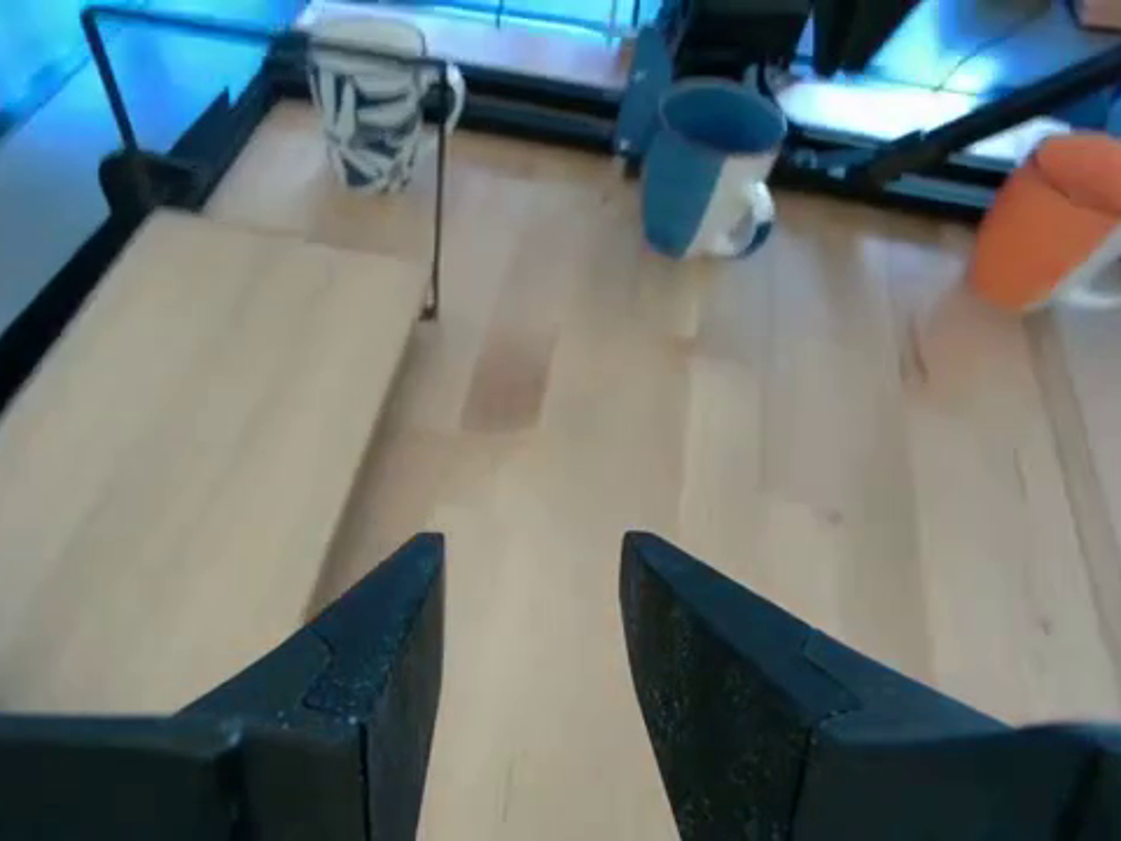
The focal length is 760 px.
Query: How about the blue mug at 720,127, does it exceed 5.8 centimeters across? Reply YES or NO.
Result: YES.
Query: What's the range from the camera to the orange mug at 1084,202? Give it in centimeters. Just the number.
Result: 48.4
Query: How long is the blue mug at 720,127 physically? Give it in centimeters. Just the number.
Result: 11.8
